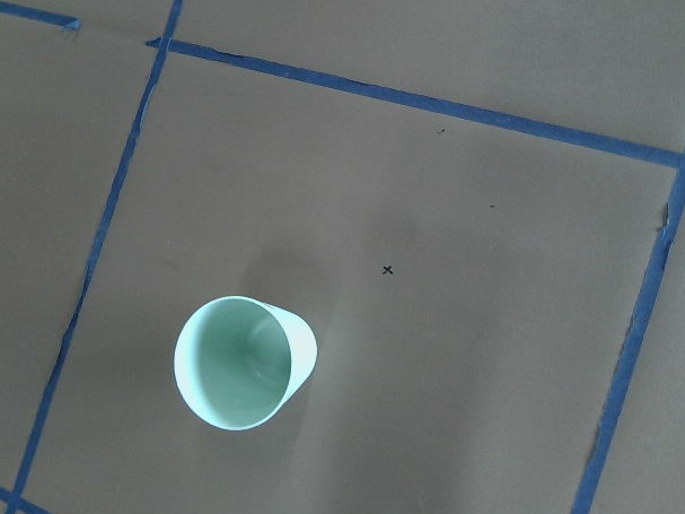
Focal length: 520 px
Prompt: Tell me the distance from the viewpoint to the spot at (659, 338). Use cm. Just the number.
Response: 32.7

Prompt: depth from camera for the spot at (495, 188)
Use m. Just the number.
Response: 0.358

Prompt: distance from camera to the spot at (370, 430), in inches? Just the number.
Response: 14.3

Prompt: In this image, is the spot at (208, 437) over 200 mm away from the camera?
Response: yes

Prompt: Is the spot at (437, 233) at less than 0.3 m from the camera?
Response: no

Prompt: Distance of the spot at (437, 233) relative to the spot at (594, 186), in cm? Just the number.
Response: 10.6

